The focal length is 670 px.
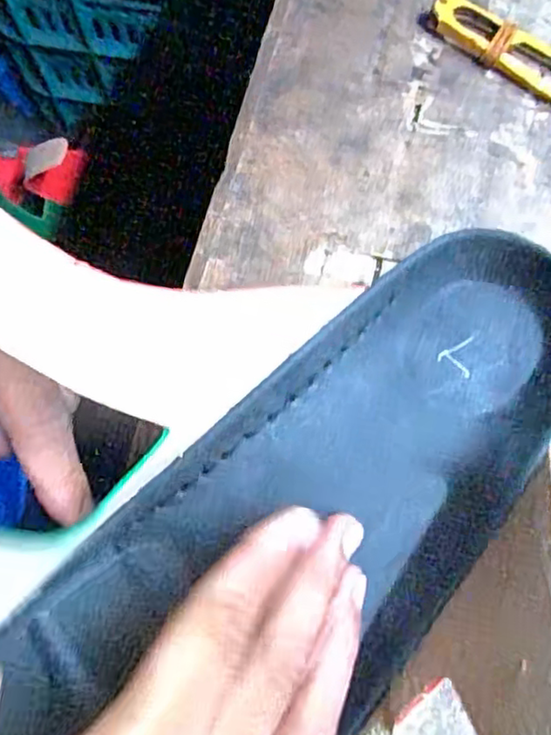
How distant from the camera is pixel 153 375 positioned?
19.0 cm

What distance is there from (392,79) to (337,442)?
0.17 metres

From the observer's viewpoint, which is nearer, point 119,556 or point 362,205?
point 119,556

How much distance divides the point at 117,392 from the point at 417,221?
15.0 cm

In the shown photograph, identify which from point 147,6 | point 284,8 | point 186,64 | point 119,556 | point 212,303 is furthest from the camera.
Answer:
point 186,64

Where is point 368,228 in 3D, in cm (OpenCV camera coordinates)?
(3.8, -5.8, 27.1)

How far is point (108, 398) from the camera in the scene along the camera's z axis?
18.6cm

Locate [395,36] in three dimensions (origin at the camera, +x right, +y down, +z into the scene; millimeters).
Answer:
(55, -151, 297)

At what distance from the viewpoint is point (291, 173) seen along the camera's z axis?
0.28 metres

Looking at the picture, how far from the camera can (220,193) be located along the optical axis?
0.28 metres

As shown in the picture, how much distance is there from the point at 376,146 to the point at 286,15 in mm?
83

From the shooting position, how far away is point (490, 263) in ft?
0.77

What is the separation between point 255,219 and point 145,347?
0.351ft

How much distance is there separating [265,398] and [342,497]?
1.69 inches

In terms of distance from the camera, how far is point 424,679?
0.19 m

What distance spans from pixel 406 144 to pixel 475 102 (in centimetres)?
3.7

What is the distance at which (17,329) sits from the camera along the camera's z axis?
0.568 ft

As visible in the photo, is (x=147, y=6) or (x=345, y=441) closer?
(x=345, y=441)

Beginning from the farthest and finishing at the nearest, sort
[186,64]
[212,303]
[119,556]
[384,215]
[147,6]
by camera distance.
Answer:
1. [186,64]
2. [147,6]
3. [384,215]
4. [119,556]
5. [212,303]

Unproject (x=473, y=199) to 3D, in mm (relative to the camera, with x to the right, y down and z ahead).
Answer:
(82, -71, 273)

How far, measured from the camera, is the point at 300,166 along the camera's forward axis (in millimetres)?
282

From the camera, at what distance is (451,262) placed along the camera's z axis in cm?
23.8

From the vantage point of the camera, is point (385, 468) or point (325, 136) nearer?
point (385, 468)
